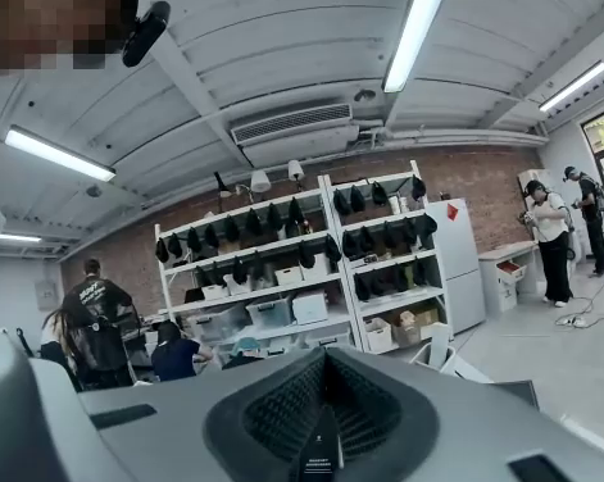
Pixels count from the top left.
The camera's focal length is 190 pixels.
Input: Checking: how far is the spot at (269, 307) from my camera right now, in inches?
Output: Roughly 77.6in.
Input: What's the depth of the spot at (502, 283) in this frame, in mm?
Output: Somewhere near 1726mm.
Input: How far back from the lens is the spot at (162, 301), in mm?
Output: It's roughly 2904mm from the lens.
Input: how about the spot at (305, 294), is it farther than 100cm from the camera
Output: yep
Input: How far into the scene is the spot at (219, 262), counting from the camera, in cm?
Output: It's 207.9cm away.
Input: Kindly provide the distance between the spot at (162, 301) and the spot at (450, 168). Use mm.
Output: Around 5310mm.
